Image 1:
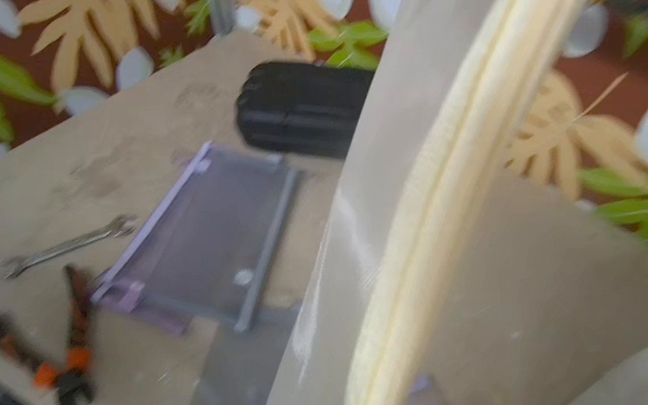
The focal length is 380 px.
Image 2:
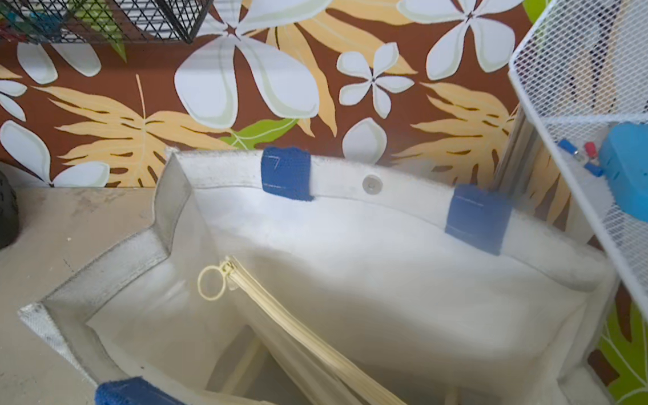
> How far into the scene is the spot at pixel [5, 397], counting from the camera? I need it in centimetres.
41.3
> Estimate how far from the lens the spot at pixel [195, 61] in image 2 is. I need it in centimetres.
49.5
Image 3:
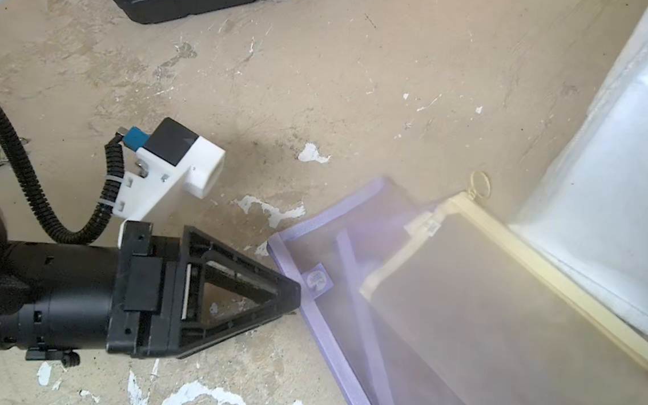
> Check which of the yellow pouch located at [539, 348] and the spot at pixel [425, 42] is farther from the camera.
spot at pixel [425, 42]
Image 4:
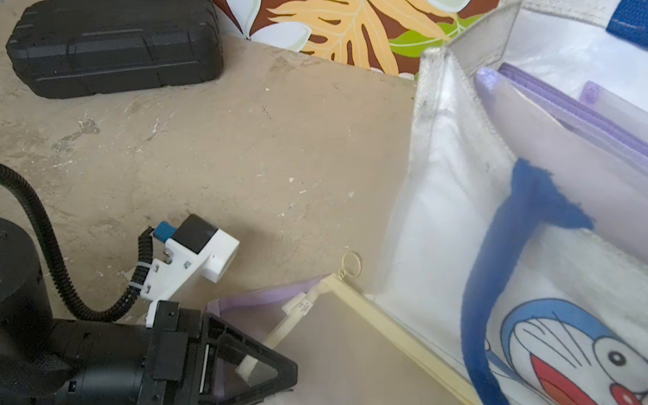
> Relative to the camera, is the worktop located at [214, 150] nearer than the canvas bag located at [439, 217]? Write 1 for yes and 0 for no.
0
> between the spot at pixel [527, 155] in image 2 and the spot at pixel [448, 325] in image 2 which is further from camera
spot at pixel [527, 155] in image 2
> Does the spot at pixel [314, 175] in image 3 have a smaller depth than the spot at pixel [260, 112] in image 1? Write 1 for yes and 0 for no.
1
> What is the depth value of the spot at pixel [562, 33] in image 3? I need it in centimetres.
39.3
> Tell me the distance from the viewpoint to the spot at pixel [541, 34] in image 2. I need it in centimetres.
23.4
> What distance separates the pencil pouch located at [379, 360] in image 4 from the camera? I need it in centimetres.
31.7
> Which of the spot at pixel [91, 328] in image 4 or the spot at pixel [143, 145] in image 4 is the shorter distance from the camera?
spot at pixel [91, 328] in image 4
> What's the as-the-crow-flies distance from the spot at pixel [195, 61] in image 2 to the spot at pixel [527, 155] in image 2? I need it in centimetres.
45.6
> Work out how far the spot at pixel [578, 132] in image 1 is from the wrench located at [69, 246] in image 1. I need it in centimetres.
65.6
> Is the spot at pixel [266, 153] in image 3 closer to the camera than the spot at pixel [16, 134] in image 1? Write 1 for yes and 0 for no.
1
